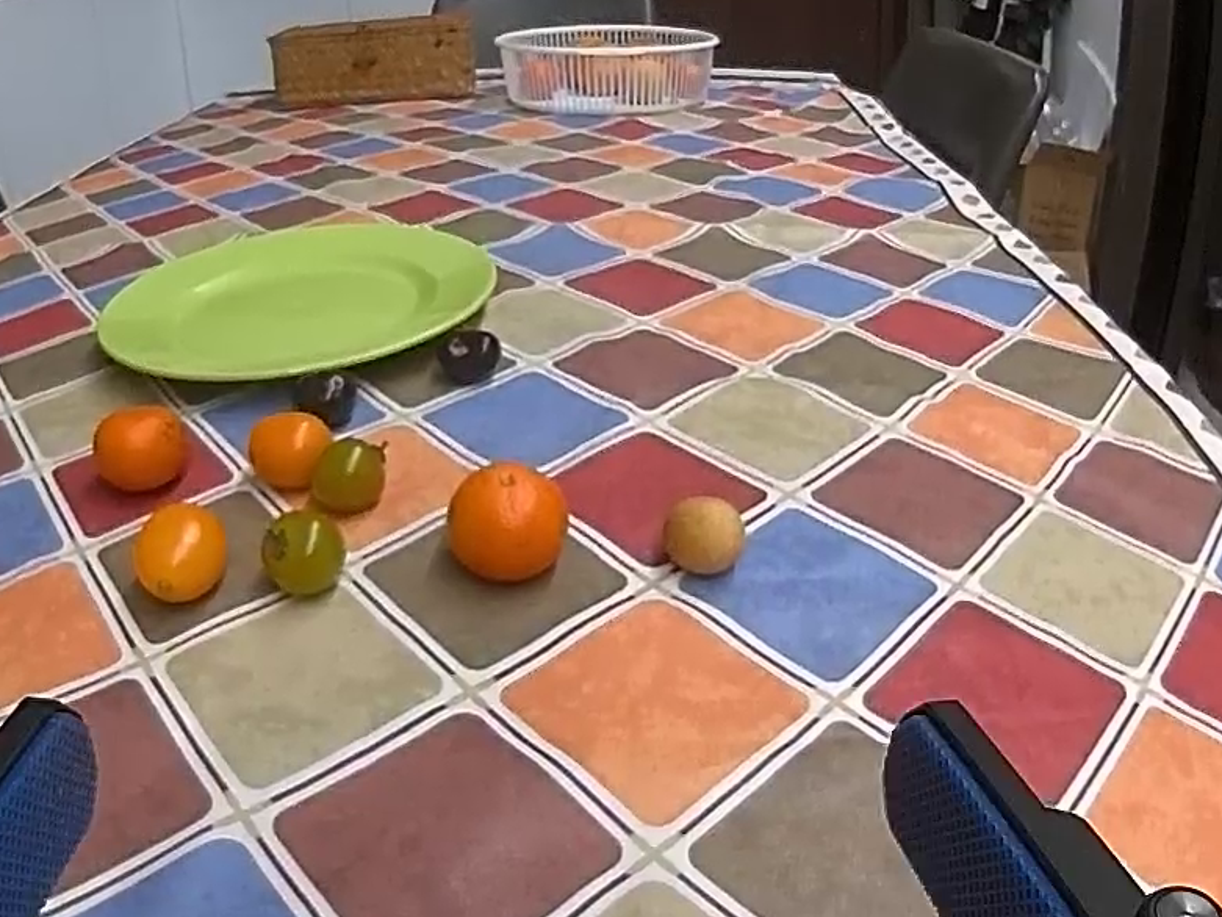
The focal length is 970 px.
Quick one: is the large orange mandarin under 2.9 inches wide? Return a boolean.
True
